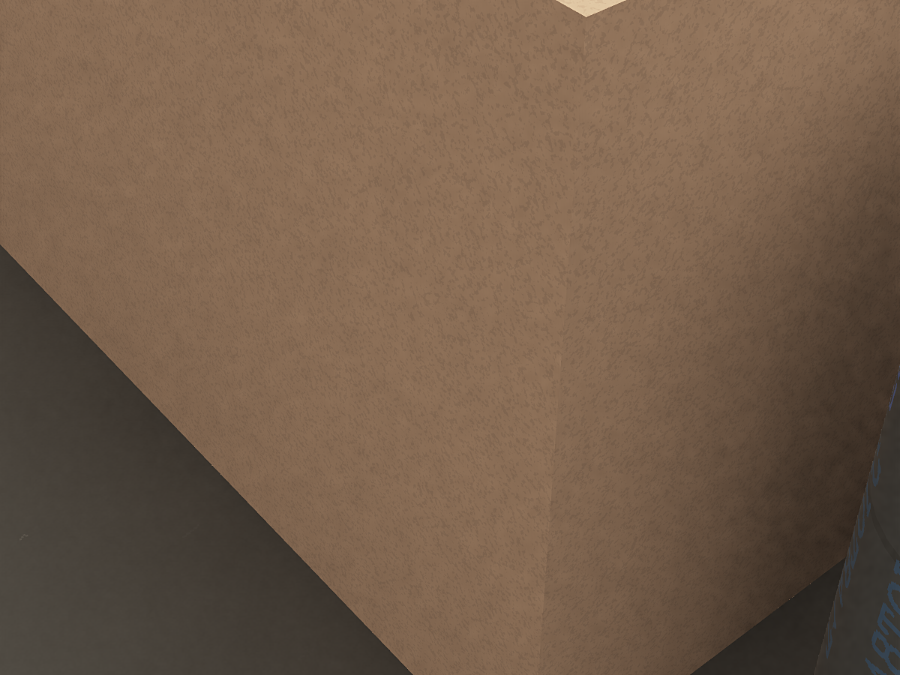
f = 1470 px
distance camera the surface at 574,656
10.5 inches
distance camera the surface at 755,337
9.7 inches
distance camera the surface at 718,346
9.5 inches
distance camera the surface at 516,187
7.9 inches
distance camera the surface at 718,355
9.5 inches
